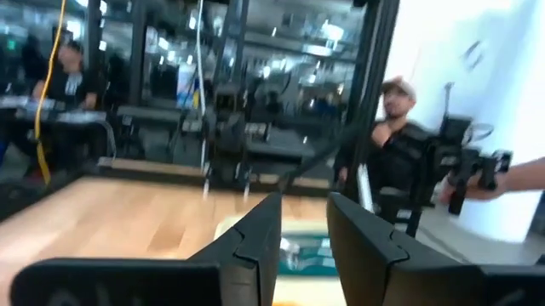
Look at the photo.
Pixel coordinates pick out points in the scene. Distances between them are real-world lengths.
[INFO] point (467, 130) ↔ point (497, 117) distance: 2.45 meters.
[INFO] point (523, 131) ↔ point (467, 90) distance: 0.62 meters.
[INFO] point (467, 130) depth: 0.72 meters.
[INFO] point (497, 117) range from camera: 2.56 meters.
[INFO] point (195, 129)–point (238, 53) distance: 2.59 meters.
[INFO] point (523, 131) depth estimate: 2.40 meters.
